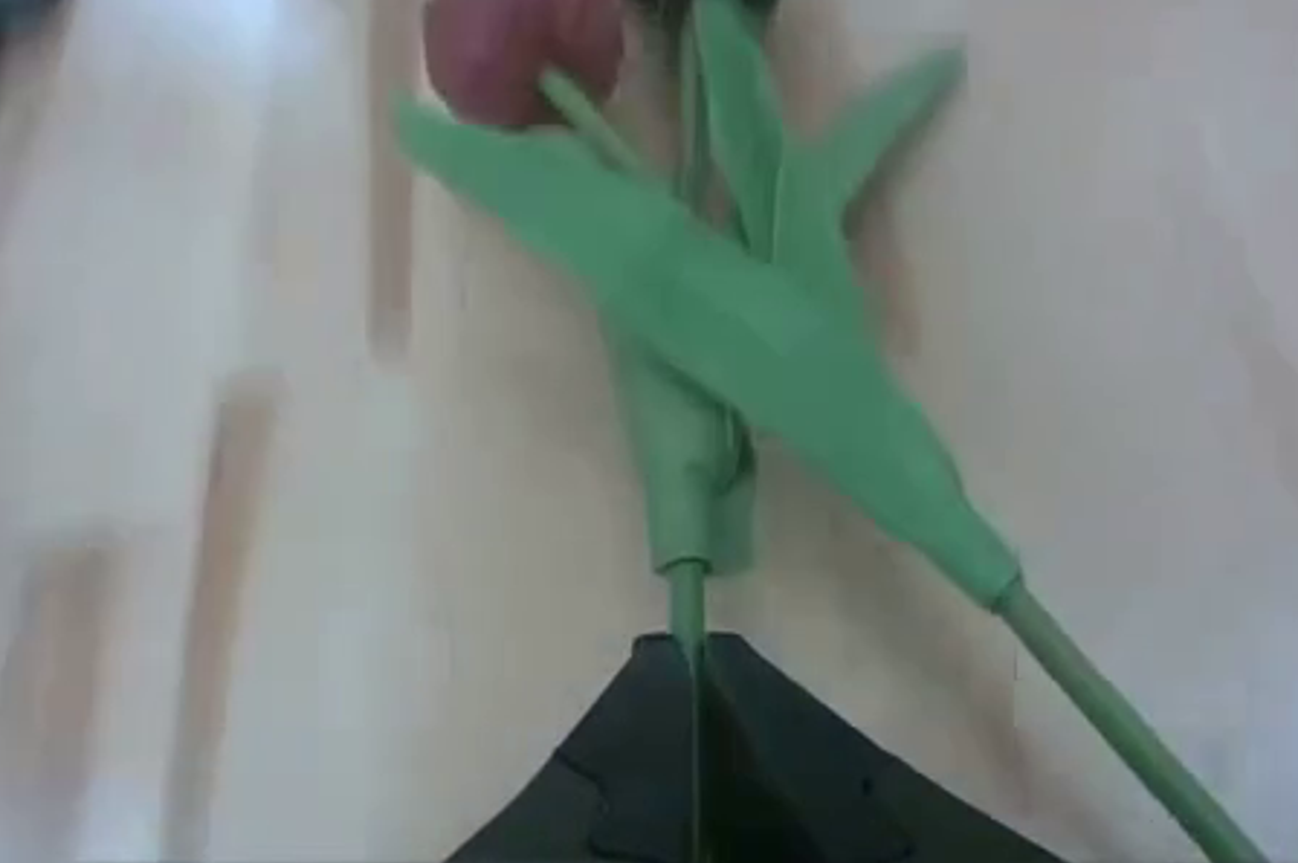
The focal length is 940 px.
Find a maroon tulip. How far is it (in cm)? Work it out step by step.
Pixel: (502, 30)
Opposite edges: (427, 56), (621, 56)
Size in pixels = 621 - 427 = 194 px
Physical size: about 3.2 cm
Distance = focal length * physical size / size in pixels = 940 * 3.2 / 194 = 15.5 cm
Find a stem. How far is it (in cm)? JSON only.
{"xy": [1122, 725], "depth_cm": 10.4}
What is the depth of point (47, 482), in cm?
19.3
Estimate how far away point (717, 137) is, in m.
0.153
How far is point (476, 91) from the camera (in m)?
0.150
